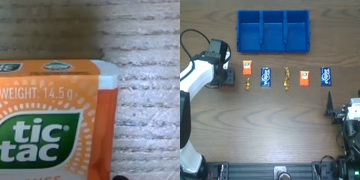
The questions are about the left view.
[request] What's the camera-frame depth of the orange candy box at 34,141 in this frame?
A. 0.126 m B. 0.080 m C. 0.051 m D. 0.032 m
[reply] B
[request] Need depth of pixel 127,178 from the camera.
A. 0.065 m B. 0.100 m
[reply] B
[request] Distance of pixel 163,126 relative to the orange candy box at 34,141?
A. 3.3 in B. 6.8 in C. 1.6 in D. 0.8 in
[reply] C
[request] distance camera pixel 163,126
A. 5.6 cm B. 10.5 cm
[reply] B
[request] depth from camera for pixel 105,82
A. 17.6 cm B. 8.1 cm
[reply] B
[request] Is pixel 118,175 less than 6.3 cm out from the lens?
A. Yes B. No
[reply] B
